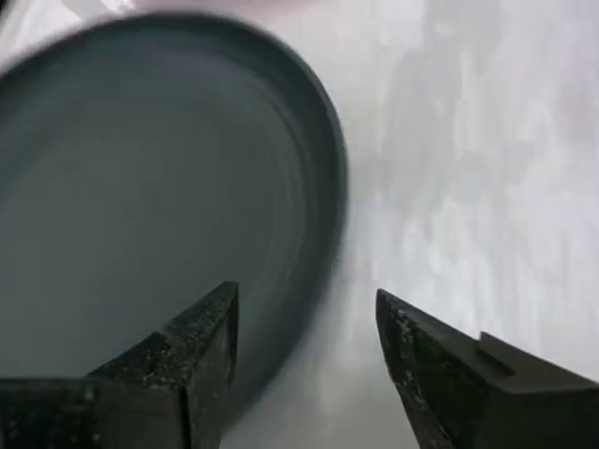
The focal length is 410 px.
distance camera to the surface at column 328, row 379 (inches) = 5.1
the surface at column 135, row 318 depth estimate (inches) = 5.6
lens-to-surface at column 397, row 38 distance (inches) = 7.4
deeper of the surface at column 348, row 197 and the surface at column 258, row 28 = surface at column 258, row 28
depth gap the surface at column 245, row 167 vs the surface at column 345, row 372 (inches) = 1.2
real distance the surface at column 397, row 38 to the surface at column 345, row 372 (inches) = 5.8
